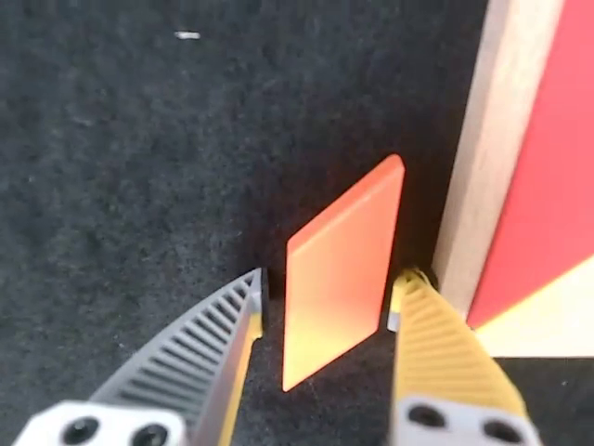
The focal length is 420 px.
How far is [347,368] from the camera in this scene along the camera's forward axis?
0.424 feet

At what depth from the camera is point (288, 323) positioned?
11.4 cm

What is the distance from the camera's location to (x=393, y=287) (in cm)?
11.5

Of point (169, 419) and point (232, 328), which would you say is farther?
point (232, 328)

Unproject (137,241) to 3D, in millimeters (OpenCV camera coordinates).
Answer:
(-37, 6, 105)

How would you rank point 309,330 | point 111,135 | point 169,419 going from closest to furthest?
1. point 169,419
2. point 111,135
3. point 309,330

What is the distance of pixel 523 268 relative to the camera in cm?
10.6

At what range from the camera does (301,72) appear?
87 mm

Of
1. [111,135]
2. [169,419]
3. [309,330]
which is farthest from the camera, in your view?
[309,330]

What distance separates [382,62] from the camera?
86mm

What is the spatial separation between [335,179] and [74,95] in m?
0.059

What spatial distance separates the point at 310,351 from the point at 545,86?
0.086m

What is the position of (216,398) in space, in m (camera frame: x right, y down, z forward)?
(-0.014, 0.036, 0.085)

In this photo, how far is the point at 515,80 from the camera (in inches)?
3.34

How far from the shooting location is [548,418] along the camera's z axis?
141mm

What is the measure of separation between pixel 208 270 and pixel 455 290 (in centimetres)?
6.4

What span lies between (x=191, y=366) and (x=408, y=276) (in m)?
0.060

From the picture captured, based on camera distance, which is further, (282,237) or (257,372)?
(257,372)

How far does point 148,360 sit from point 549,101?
0.325 ft

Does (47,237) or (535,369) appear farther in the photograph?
(535,369)

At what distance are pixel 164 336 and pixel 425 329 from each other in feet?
0.196

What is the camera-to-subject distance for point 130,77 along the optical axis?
8.7 centimetres

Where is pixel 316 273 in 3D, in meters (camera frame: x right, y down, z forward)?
(0.008, 0.014, 0.107)
